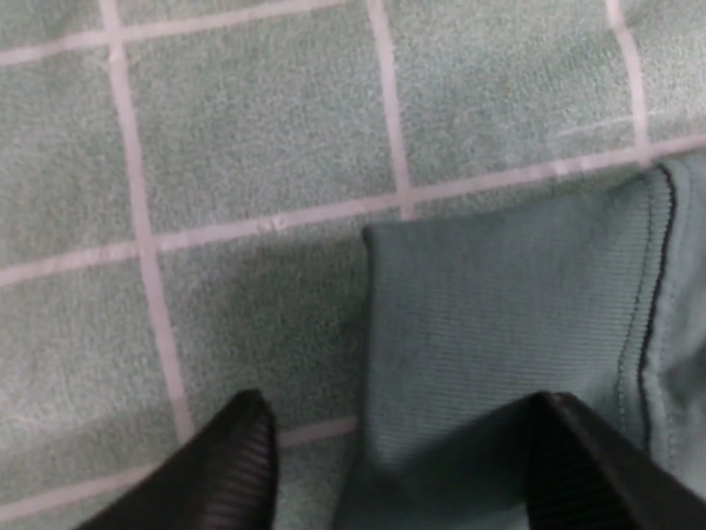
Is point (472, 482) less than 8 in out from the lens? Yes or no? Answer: yes
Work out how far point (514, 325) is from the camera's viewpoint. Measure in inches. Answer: Depth: 4 in.
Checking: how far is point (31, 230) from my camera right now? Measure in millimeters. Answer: 119 mm or so.
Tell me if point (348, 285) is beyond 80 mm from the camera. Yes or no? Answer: yes
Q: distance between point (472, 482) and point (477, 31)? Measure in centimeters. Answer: Straight line: 8 cm.
